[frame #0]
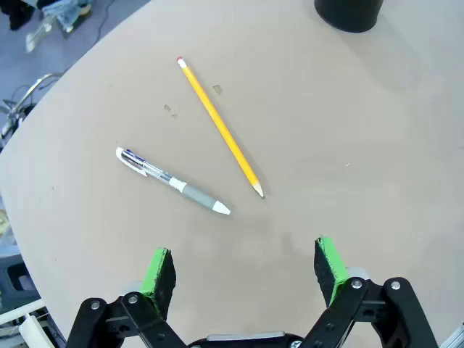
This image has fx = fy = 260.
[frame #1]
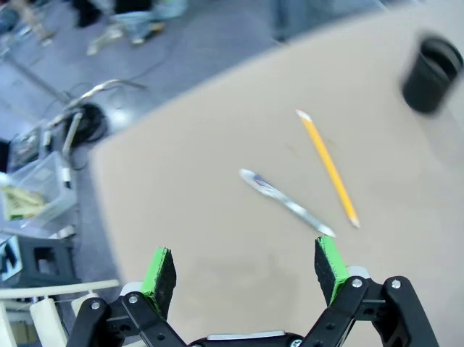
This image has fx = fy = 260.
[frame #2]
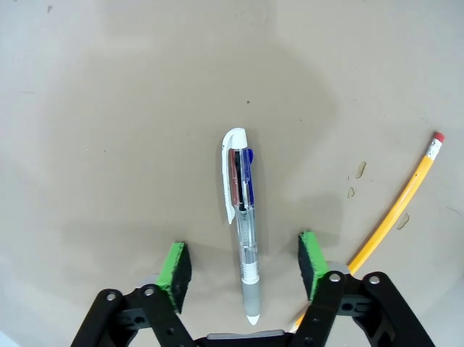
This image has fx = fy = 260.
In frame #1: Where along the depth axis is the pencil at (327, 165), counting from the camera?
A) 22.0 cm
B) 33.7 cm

B) 33.7 cm

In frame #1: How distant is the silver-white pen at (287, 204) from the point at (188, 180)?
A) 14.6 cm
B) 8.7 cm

A) 14.6 cm

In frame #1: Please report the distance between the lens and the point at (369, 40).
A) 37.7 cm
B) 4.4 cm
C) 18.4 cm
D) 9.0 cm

A) 37.7 cm

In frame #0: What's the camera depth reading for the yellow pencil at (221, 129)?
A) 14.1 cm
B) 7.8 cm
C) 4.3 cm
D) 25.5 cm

D) 25.5 cm

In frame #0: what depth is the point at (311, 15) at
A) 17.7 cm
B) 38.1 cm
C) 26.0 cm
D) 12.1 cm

C) 26.0 cm

